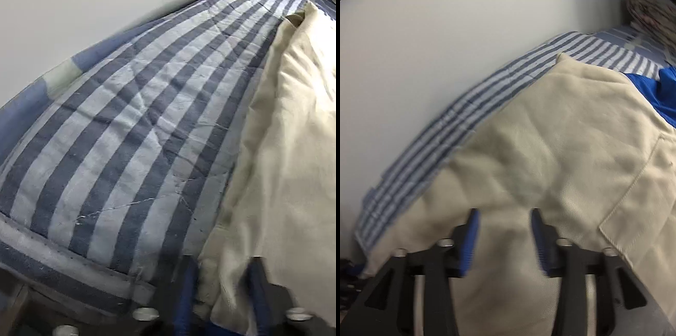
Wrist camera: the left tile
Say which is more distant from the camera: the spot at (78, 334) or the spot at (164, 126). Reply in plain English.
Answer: The spot at (164, 126) is the more distant one.
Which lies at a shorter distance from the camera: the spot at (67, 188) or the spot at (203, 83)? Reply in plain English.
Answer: The spot at (67, 188) is closest.
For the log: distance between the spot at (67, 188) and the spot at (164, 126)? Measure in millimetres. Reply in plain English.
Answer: Close to 71 mm.
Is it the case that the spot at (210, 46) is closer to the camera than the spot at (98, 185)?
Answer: No.
